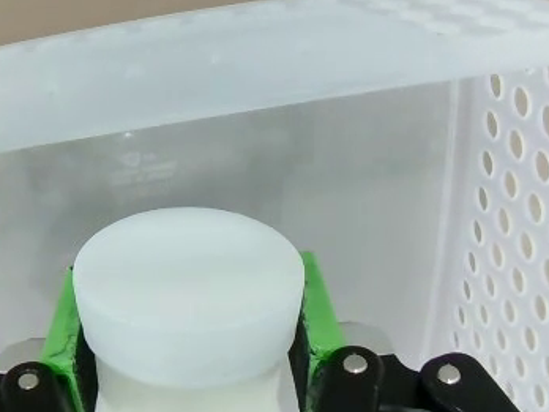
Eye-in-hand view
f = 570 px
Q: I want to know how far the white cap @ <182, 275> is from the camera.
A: 4.8 in
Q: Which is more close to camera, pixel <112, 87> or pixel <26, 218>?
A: pixel <112, 87>
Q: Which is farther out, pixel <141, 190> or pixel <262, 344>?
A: pixel <141, 190>
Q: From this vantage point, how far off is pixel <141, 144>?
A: 5.8 in
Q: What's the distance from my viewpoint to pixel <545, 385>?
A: 5.7 in
